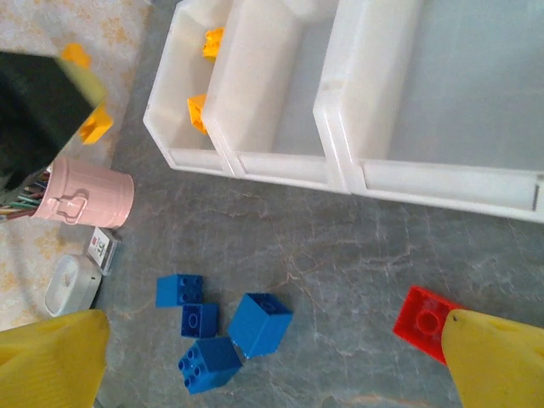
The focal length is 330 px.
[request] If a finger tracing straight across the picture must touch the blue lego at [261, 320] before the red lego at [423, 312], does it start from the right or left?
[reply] left
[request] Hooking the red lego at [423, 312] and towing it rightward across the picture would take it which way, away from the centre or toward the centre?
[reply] away from the centre
